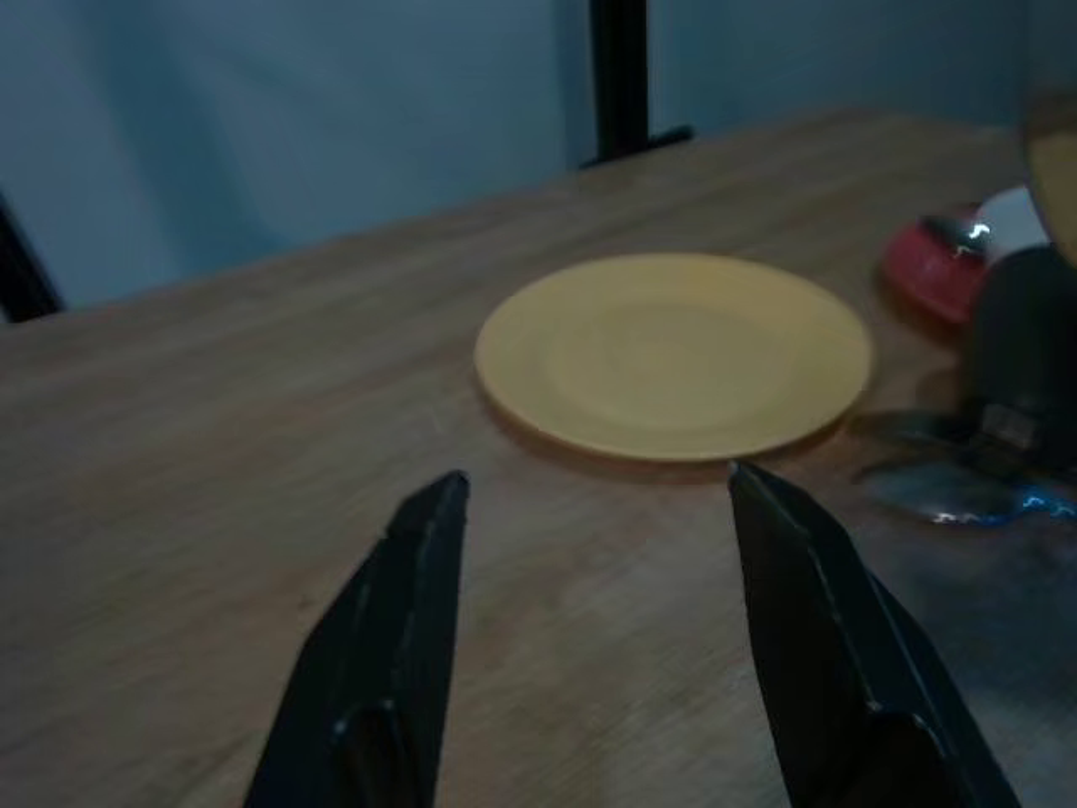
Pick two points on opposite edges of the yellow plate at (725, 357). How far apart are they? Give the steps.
Physical span ≈ 20.4 cm
Edge pixels: (477, 357), (870, 357)
Span in pixels = 870 - 477 = 393 px
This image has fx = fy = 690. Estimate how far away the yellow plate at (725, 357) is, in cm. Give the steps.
Distance = focal length × physical span / span in pixels = 690 × 20.4 / 393 = 35.8 cm
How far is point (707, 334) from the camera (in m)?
0.400
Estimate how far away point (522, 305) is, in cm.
43.1
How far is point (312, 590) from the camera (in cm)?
27.3
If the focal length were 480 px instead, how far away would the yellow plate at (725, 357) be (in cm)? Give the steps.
Distance = focal length × physical span / span in pixels = 480 × 20.4 / 393 = 24.9 cm
